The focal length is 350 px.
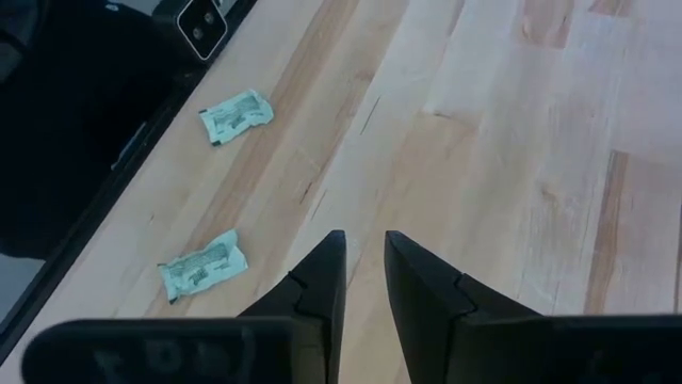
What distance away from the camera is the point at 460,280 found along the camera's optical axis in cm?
7.4

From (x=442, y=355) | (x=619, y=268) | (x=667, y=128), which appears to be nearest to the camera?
(x=442, y=355)

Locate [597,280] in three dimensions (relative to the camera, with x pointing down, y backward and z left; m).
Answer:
(0.053, -0.203, -0.153)

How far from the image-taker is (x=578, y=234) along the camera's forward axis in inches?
8.46

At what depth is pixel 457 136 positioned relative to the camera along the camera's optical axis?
0.251 metres

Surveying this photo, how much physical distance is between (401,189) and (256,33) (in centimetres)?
19.9

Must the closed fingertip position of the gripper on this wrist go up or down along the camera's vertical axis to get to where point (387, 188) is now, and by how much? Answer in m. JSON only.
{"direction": "up", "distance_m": 0.020}

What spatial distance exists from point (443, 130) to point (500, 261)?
99 mm

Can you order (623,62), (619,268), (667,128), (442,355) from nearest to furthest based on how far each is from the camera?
(442,355), (619,268), (667,128), (623,62)

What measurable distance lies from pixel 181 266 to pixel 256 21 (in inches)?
8.93

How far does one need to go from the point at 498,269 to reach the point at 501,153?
8.2 cm

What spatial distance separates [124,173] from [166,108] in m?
0.063

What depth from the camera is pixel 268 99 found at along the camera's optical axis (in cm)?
28.2

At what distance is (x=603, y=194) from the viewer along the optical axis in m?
0.223

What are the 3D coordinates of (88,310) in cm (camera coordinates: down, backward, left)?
(8.0, -22.7, 16.5)

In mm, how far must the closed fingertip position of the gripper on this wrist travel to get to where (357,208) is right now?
128

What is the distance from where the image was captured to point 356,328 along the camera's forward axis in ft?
0.678

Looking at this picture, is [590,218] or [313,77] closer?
[590,218]

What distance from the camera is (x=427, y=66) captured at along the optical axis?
0.279 metres

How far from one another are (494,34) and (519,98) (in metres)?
0.066

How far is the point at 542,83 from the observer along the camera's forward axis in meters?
0.261

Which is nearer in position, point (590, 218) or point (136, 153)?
point (590, 218)

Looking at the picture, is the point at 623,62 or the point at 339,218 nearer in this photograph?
the point at 339,218

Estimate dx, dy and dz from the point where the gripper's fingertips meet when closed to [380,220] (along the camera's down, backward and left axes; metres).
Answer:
(0.001, -0.123, -0.017)

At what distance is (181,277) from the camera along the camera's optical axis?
223 millimetres

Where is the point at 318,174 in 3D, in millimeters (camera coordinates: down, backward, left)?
(-11, -250, 15)

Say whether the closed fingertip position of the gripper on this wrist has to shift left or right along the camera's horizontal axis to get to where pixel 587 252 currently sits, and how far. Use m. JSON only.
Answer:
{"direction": "right", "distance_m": 0.142}
